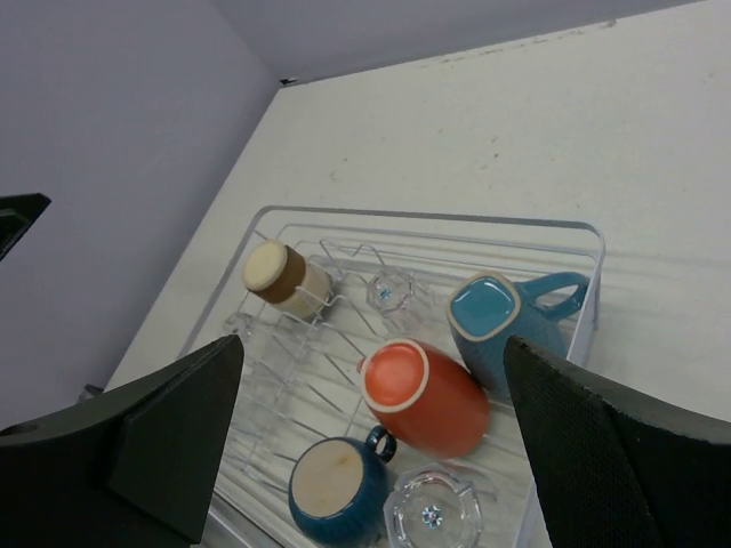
Q1. For a two-finger grasp, how wide is the orange mug near (419, 393)? A rough figure will do.
A1. 0.07 metres.

Q2. Could you estimate how far the light blue mug near (491, 308) is from the camera? A rough figure will do.
A2. 0.31 metres.

Q3. Kindly provide the distance between the dark blue round cup near (340, 482) and the orange mug near (419, 393). A rough figure will do.
A3. 0.10 metres.

